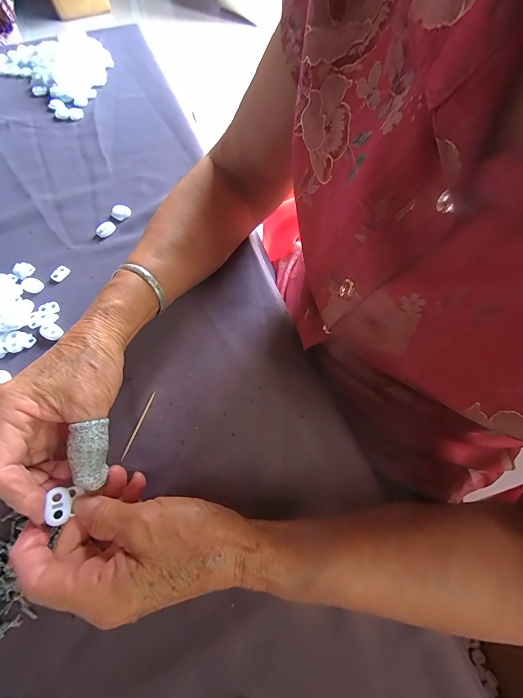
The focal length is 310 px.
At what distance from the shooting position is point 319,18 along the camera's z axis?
17.9cm

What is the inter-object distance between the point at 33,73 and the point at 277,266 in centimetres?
53.3

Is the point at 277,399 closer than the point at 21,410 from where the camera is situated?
No

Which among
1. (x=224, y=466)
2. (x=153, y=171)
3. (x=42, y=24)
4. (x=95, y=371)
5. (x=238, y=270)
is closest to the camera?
(x=95, y=371)

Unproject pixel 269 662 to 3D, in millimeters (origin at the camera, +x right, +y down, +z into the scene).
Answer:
(5, 208, 207)

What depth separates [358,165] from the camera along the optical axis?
0.633 feet

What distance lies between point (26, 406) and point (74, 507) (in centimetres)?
7.2

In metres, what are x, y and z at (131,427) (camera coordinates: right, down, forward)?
(-0.112, 0.067, 0.270)

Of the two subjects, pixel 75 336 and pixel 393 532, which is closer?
pixel 393 532

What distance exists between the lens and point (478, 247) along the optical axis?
158 millimetres

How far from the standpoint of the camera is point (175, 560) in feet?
0.559

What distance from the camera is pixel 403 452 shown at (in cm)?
31.0

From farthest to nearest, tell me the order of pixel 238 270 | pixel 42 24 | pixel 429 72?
pixel 42 24
pixel 238 270
pixel 429 72

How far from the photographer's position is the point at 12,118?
473mm

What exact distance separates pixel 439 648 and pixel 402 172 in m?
0.305

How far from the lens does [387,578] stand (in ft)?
0.604

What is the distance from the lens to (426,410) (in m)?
0.269

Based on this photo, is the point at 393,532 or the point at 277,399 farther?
the point at 277,399

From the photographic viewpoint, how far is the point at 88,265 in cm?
35.0

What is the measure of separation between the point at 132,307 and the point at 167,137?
332mm

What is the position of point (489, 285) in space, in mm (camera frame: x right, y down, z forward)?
(110, -31, 151)

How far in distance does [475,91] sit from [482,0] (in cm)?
2.8

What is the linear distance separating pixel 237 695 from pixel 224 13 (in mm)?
2683
